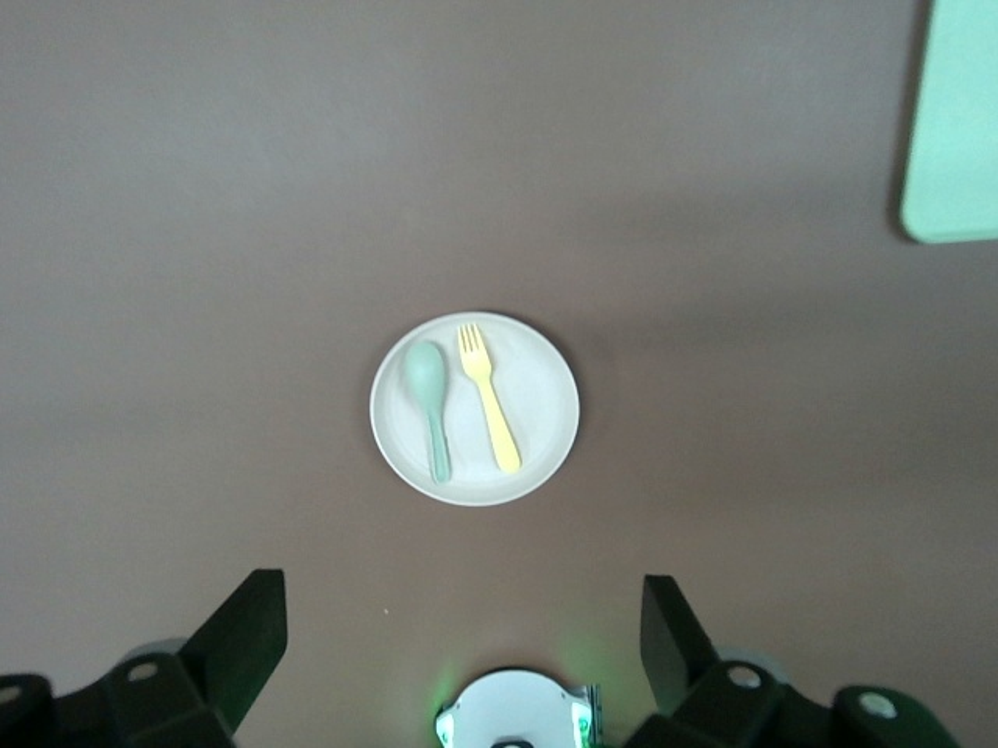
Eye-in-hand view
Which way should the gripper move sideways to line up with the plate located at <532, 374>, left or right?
right
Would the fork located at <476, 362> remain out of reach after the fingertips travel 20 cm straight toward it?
yes
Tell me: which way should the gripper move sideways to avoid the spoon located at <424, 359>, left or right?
right
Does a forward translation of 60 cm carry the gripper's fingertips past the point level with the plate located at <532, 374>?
yes
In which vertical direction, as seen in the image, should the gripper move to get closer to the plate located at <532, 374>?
up
